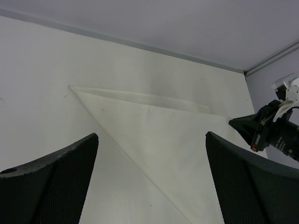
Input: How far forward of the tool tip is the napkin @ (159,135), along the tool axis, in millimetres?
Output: 221 millimetres
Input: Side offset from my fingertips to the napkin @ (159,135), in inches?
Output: right 0.9 inches
